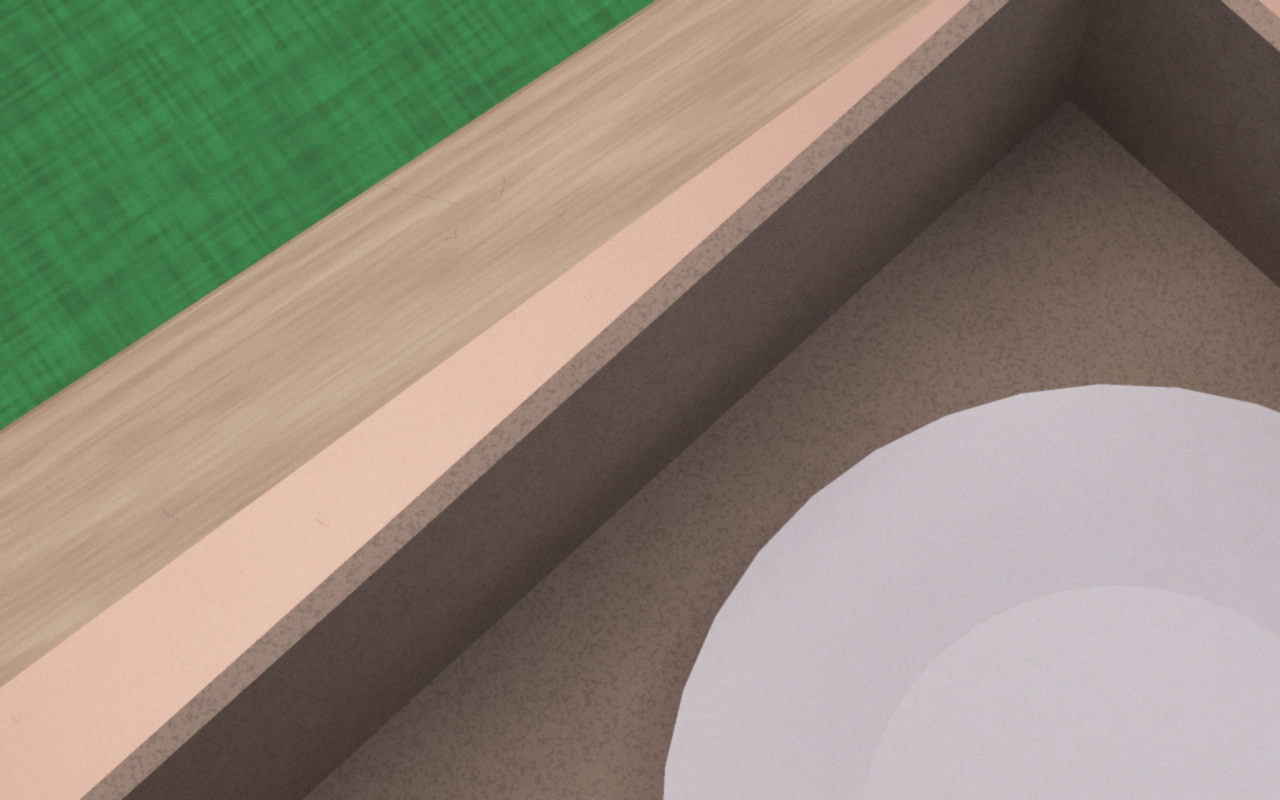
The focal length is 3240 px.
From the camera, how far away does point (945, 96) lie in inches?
33.58

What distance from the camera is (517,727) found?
0.89m

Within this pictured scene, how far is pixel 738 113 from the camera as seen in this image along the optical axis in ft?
3.14

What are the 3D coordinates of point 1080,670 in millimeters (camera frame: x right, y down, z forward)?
(121, 74, 888)

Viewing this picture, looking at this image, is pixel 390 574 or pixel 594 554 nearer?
pixel 390 574

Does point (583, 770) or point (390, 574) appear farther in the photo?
point (583, 770)

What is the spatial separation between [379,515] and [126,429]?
7.8cm

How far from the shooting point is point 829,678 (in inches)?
34.76

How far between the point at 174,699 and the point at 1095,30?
317mm

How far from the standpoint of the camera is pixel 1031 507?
897mm

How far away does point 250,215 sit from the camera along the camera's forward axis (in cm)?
165.7

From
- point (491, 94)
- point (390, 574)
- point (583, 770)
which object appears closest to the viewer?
point (390, 574)

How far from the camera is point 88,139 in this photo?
5.491ft

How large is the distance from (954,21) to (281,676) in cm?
23.9

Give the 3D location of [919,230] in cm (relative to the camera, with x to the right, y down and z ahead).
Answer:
(8.1, -4.9, 93.4)

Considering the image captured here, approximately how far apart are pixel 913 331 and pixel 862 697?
11.1 cm

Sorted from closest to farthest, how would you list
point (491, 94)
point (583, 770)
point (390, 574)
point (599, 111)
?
point (390, 574) < point (583, 770) < point (599, 111) < point (491, 94)

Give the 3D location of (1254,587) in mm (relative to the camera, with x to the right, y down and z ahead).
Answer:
(169, 52, 892)

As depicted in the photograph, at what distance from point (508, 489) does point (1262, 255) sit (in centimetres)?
24.3

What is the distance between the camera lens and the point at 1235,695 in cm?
88.5

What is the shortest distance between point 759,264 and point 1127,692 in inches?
6.35

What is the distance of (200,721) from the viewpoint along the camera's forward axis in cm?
77.3
